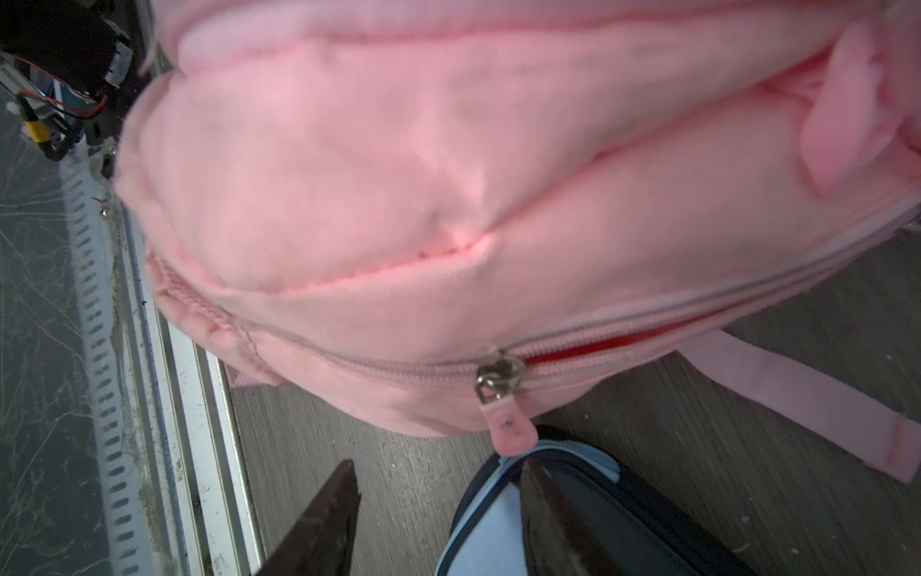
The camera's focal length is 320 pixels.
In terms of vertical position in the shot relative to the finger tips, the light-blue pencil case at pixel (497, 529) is further down.
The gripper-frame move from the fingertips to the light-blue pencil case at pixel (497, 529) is 2.6 cm right, 6.5 cm down and 2.1 cm forward.
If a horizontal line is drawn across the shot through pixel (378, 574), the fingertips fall above it.
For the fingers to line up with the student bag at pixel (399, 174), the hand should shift 0.7 cm left.
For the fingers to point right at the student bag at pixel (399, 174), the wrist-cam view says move up.
